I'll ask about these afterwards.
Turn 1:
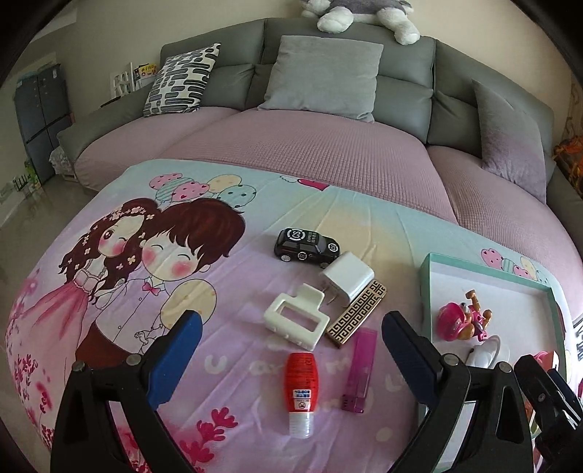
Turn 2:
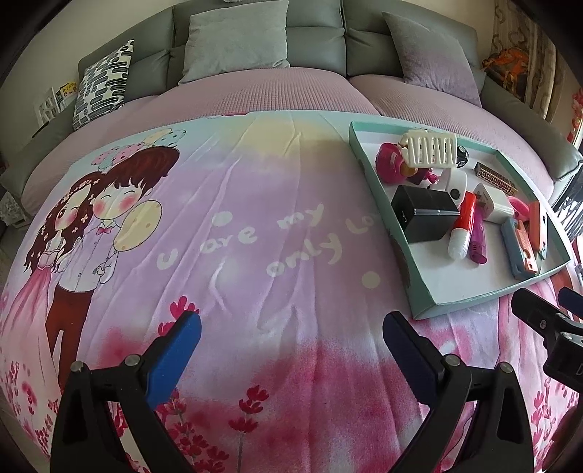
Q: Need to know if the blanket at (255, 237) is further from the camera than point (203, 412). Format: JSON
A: {"value": true}
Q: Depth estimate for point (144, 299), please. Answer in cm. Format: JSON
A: {"value_cm": 14.7}
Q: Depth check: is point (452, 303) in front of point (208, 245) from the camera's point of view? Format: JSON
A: {"value": true}
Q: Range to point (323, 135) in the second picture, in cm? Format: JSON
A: {"value_cm": 26.6}
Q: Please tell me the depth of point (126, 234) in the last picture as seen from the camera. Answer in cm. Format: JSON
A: {"value_cm": 18.6}
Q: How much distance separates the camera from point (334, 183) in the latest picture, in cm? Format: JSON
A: {"value_cm": 21.3}
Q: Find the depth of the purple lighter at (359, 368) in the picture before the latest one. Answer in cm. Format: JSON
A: {"value_cm": 16.9}
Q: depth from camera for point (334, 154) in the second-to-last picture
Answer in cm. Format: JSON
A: {"value_cm": 44.6}
